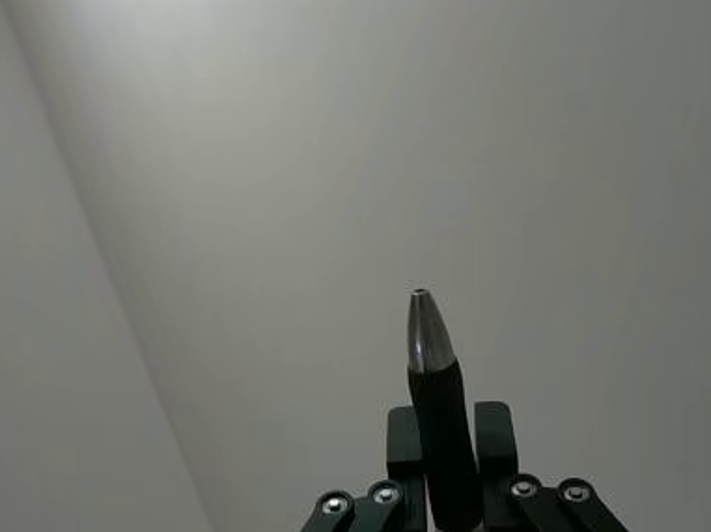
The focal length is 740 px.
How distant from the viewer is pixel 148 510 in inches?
33.74

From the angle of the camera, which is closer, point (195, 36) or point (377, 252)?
point (377, 252)

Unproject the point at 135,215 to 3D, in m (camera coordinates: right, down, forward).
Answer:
(-0.228, -0.054, 0.792)

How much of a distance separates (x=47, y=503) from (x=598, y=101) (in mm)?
725

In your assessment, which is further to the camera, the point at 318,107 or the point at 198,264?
the point at 198,264

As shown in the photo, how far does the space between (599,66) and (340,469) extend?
0.394 metres

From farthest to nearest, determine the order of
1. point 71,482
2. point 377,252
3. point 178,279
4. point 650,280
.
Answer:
1. point 71,482
2. point 178,279
3. point 377,252
4. point 650,280

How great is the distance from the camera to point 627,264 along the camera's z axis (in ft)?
1.081

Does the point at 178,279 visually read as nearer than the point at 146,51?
No

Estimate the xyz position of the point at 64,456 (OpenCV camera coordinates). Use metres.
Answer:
(-0.306, 0.200, 0.830)

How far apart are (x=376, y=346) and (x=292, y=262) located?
0.104 m

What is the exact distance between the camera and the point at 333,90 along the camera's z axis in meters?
0.479

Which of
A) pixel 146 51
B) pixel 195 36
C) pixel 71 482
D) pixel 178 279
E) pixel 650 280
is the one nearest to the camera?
pixel 650 280

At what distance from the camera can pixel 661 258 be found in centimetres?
31.5

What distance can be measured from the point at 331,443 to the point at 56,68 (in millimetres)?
545

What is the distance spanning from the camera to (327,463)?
2.007 feet

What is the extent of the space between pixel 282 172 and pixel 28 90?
1.627ft

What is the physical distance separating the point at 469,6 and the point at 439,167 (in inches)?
3.61

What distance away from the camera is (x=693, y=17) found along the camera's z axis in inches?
11.00

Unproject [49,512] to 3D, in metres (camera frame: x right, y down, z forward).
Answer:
(-0.314, 0.253, 0.814)

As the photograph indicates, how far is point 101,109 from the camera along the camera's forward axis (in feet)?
2.581

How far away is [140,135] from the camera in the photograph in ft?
2.399

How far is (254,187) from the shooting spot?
0.589 meters
